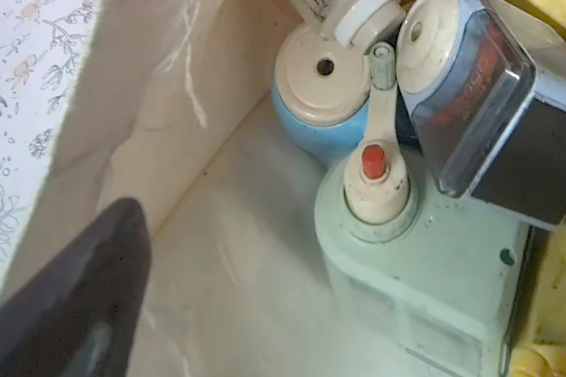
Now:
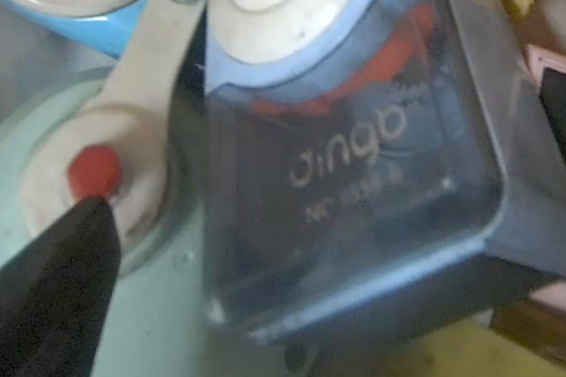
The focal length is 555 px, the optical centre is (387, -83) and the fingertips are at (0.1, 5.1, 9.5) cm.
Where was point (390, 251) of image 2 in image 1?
[501, 120]
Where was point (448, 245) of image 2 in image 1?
[521, 104]
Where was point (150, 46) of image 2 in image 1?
[377, 114]
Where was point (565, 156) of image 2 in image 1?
out of view
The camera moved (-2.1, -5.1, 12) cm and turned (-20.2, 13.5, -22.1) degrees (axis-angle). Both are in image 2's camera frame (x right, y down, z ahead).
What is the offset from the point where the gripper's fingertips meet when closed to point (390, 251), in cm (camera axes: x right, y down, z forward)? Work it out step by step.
Same point in image 1: (501, 120)
Lens distortion: small
With the camera's turn undone = (501, 120) rotated by (20.2, -13.5, 22.1) degrees = (325, -80)
Shift in y = -80 − 251 = -331 px
Pixels from centre = -80 − (-83) = 3 px
Depth = (focal length × move down − pixels from centre × move ahead) ÷ shift = (555 × (-5.1) − 3 × 12) ÷ (-331) = (-2830.5 − 36) ÷ (-331) = -2866.5 ÷ (-331) = 8.7 cm
Right of the camera ≈ 0.0 cm
Down from the camera ≈ 4.9 cm
Offset = (right, down, depth) − fingertips = (0.0, 4.9, 8.7) − (0.1, 5.1, 9.5) = (-0.1, -0.2, -0.8) cm
Between the fingers? yes
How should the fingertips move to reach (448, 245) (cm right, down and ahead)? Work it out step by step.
Same point in image 1: (521, 104)
Lens distortion: small
With the camera's turn undone = (521, 104) rotated by (20.2, -13.5, 22.1) degrees = (348, -87)
Shift in y = -87 − 245 = -332 px
Pixels from centre = -87 − (-83) = -4 px
Depth = (focal length × move down − pixels from centre × move ahead) ÷ shift = (555 × (-5.1) − (-4) × 12) ÷ (-332) = (-2830.5 − (-48)) ÷ (-332) = -2782.5 ÷ (-332) = 8.4 cm
Right of the camera ≈ 0.9 cm
Down from the camera ≈ 4.6 cm
Offset = (right, down, depth) − fingertips = (0.9, 4.6, 8.4) − (0.1, 5.1, 9.5) = (0.8, -0.5, -1.1) cm
Between the fingers? yes
